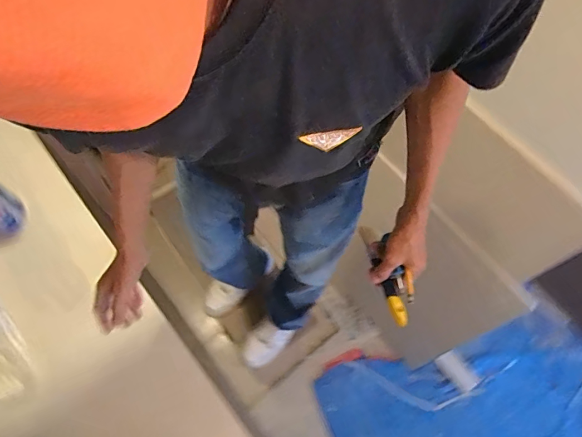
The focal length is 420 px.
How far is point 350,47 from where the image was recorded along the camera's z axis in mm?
214

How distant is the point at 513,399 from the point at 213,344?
4.058 ft

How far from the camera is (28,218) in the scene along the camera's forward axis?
0.956m

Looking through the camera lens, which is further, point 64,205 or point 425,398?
point 425,398

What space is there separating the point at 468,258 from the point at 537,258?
0.638 feet

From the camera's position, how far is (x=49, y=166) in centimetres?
102.4

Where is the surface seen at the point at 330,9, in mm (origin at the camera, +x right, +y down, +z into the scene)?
(18, -97, 194)

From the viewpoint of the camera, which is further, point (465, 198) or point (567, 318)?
point (567, 318)

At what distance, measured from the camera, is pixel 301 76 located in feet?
0.733

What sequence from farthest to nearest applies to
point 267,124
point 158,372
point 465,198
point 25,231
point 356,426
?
1. point 356,426
2. point 465,198
3. point 25,231
4. point 158,372
5. point 267,124

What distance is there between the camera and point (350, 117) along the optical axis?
0.890ft

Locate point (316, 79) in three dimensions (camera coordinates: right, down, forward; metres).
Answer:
(0.014, -0.076, 0.228)

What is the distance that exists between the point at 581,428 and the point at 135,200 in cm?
188.3

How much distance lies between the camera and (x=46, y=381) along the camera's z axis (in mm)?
817

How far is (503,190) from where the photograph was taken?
3.565ft

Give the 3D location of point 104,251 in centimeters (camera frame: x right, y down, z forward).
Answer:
(-41.3, 7.4, 94.3)

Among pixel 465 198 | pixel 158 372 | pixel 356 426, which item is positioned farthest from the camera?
pixel 356 426

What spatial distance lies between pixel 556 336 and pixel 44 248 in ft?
6.224

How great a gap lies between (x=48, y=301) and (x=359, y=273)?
1.227 metres

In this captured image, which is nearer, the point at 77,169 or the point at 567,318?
the point at 77,169

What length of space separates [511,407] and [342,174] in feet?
5.104

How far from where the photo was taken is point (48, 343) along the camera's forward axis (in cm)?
85.6

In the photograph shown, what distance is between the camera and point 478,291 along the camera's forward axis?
1.195 m
